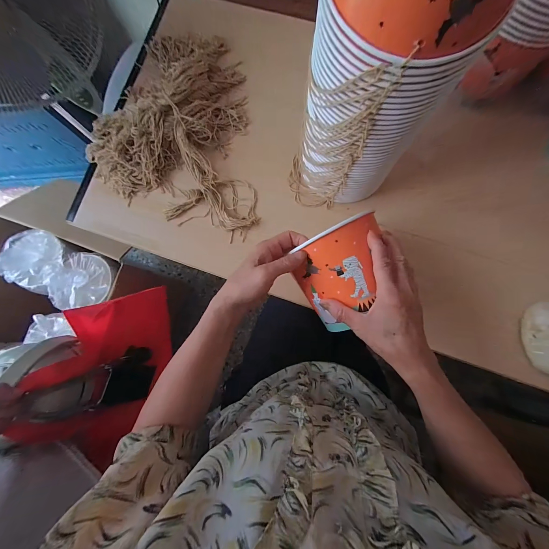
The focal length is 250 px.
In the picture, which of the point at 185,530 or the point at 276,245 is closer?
the point at 185,530

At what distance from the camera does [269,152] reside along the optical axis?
55.8 centimetres

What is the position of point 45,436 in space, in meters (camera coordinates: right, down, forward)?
(-0.368, 0.260, 0.402)

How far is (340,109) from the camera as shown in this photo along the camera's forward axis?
0.915 ft

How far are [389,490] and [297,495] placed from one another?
8.6 centimetres

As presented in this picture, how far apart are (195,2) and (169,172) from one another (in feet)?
1.314

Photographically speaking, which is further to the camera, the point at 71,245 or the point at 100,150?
the point at 71,245

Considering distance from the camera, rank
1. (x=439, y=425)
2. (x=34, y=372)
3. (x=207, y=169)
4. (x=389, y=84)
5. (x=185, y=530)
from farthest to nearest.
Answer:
(x=207, y=169) > (x=34, y=372) > (x=439, y=425) > (x=389, y=84) > (x=185, y=530)

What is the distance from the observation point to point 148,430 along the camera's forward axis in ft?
1.032

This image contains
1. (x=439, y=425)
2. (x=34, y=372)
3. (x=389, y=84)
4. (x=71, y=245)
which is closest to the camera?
(x=389, y=84)

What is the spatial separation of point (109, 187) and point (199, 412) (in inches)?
18.81

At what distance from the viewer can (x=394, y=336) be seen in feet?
0.979

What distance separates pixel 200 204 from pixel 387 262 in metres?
0.371

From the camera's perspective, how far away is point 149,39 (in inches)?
22.14

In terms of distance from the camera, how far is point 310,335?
0.608 m

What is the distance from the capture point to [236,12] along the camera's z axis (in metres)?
0.569

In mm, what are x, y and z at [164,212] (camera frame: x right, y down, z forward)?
(-224, -125, 508)

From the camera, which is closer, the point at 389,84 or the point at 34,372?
the point at 389,84

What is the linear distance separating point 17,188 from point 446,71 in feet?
6.221

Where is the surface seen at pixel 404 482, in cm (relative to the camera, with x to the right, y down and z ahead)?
(12.8, 20.4, 24.5)

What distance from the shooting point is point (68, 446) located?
0.433 meters

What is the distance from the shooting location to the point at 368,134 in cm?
29.1

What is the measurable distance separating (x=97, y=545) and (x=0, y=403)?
0.263 m
